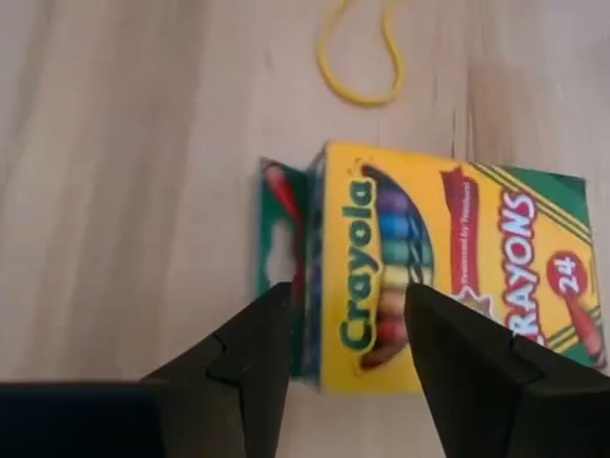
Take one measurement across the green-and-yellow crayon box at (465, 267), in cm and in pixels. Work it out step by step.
True size ≈ 9.8 cm
Opposite edges: (306, 267), (594, 267)
Size in pixels = 594 − 306 = 288 px
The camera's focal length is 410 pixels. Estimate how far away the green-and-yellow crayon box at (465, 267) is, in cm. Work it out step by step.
Distance from the camera = focal length × true size ÷ size in pixels = 410 × 9.8 ÷ 288 = 14.0 cm
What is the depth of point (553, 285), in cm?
13.4
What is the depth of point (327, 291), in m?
0.117
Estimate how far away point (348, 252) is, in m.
0.120
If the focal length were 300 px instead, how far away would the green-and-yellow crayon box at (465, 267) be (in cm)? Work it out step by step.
Distance from the camera = focal length × true size ÷ size in pixels = 300 × 9.8 ÷ 288 = 10.2 cm
